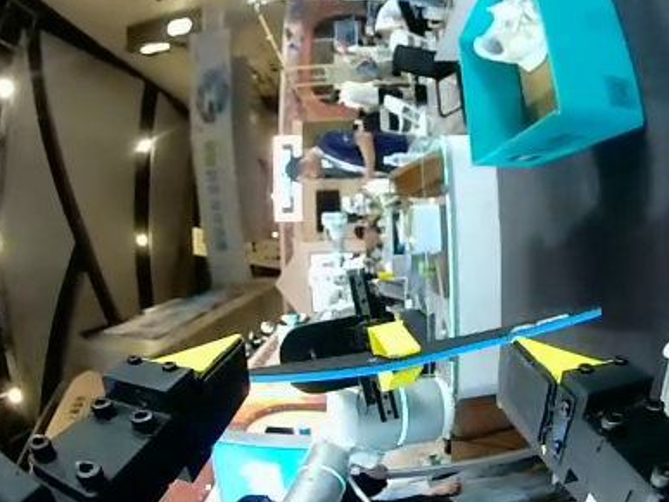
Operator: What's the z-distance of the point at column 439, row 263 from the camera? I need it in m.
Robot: 1.48m
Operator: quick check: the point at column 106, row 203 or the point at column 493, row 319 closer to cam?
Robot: The point at column 493, row 319
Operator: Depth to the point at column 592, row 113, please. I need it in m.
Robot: 0.32m
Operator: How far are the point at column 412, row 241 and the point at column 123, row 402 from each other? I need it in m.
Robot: 1.49m
